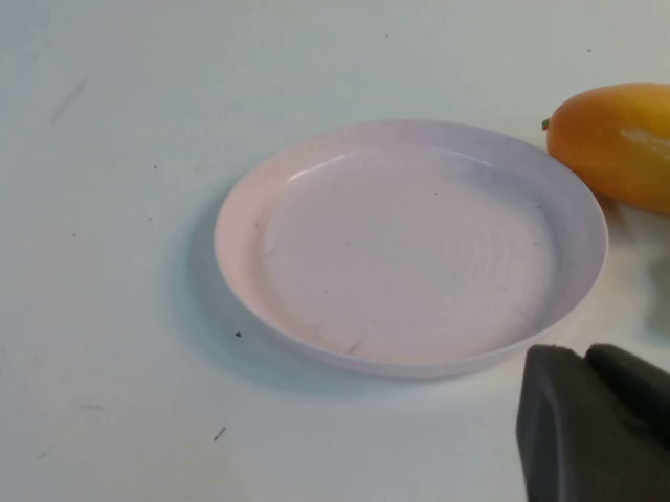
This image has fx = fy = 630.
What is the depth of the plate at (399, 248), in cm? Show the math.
True span ≈ 17.7 cm
Opposite edges: (215, 248), (606, 248)
Span in the image = 606 - 215 = 391 px
Distance = focal length × true span / span in the image = 630 × 17.7 / 391 = 28.5 cm
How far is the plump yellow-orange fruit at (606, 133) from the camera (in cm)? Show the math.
True span ≈ 5.5 cm
Opposite edges: (606, 87), (606, 195)
Span in the image = 195 - 87 = 108 px
Distance = focal length × true span / span in the image = 630 × 5.5 / 108 = 32.1 cm
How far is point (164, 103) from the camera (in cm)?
45.1
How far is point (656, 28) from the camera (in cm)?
47.9
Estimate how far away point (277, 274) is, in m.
0.30
